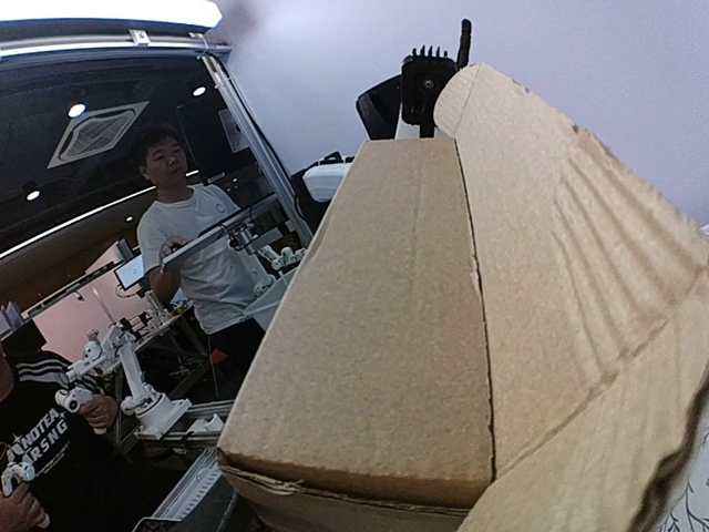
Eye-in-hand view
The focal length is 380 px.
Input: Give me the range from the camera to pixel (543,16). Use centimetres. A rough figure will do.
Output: 49
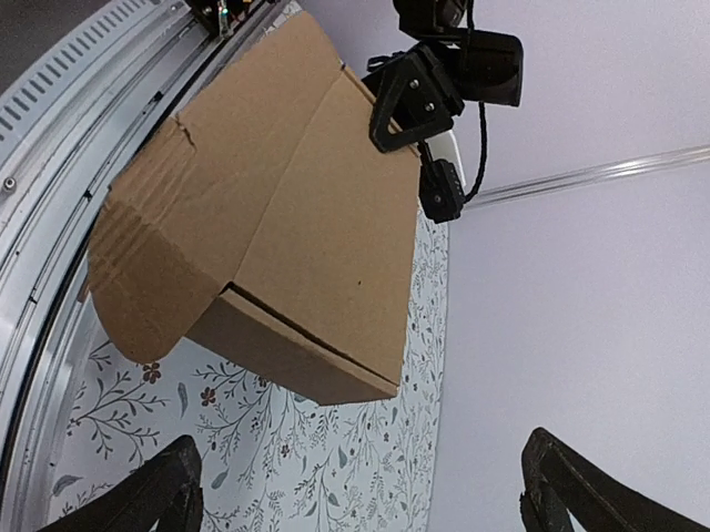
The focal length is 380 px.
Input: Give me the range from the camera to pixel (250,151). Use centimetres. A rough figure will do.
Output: 14
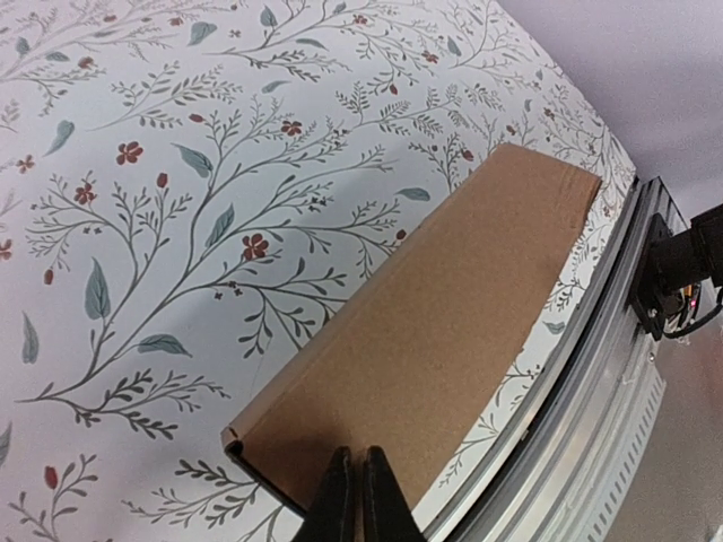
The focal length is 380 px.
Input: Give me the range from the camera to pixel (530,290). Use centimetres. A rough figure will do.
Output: 14
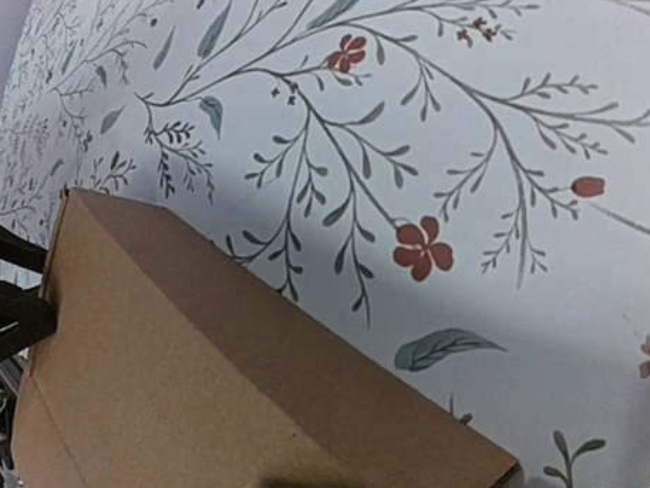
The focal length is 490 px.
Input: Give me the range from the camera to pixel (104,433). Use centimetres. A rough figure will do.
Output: 14
